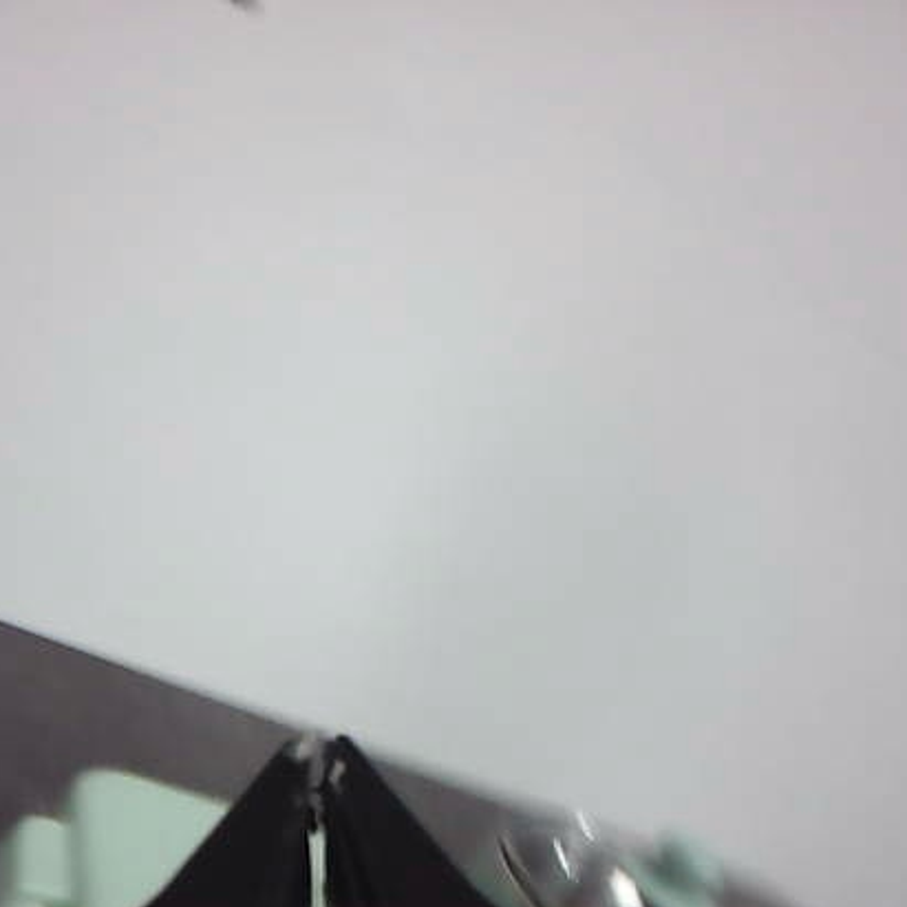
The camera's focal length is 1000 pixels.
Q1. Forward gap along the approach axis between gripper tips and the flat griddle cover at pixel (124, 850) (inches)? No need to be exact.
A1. roughly 9 inches

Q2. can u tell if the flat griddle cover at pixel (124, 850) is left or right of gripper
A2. left

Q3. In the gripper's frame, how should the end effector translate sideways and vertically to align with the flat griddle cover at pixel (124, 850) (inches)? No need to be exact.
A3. left: 3 inches; down: 8 inches

